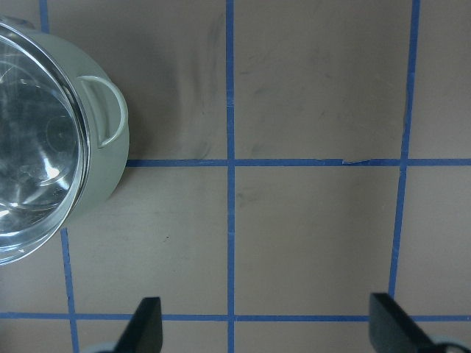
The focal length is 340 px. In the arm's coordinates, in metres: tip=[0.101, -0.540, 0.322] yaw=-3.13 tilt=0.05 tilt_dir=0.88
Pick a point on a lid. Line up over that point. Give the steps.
Lid: at (41, 145)
Where the gripper would land: (253, 188)
Error right in the picture ≈ -0.269 m
Error up in the picture ≈ 0.066 m
Picture right, in the arm's axes = (cos(yaw), sin(yaw)) = (cos(-3.13), sin(-3.13)) = (-1.000, -0.012)
Picture up, in the arm's axes = (-sin(yaw), cos(yaw)) = (0.012, -1.000)
Move = error right × picture right + error up × picture up = -0.269 × (-1.000, -0.012) + 0.066 × (0.012, -1.000) = (0.270, -0.063) m
Target = tip + move = (0.101, -0.540) + (0.270, -0.063) = (0.371, -0.603) m
Length of the move = √(0.270² + (-0.063)²) = 0.277 m
Lined up to begin with (within 0.02 m)? 0.277 ≥ 0.02, so no
